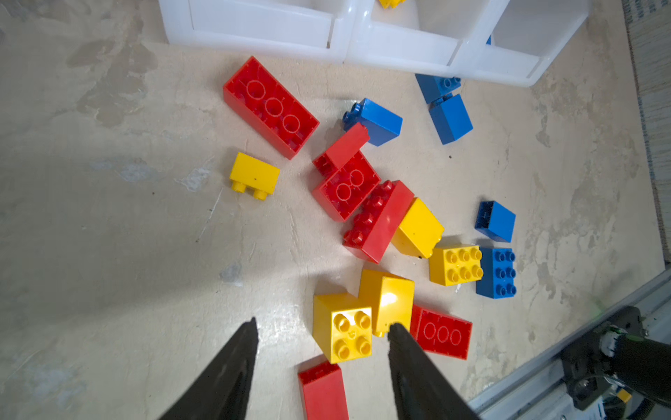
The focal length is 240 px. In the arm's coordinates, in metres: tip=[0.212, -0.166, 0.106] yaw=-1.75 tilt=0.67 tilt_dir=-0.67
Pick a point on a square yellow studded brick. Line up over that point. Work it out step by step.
Square yellow studded brick: pixel (418, 235)
Spot straight below the gripper: (279, 288)
Offset right in the picture ≈ 0.109 m
Offset up in the picture ≈ 0.038 m
Picture right, in the arm's axes = (cos(yaw), sin(yaw)) = (cos(-1.75), sin(-1.75)) = (-0.178, -0.984)
Picture up, in the arm's axes = (-sin(yaw), cos(yaw)) = (0.984, -0.178)
Move = offset right × picture right + offset up × picture up = 0.109 × (-0.178, -0.984) + 0.038 × (0.984, -0.178) = (0.018, -0.114) m
New position = tip + move = (0.212, -0.166) + (0.018, -0.114) = (0.230, -0.280) m
Distance to move = √(0.018² + (-0.114)²) = 0.115 m
Already lined up (within 0.02 m)? 0.115 ≥ 0.02, so no
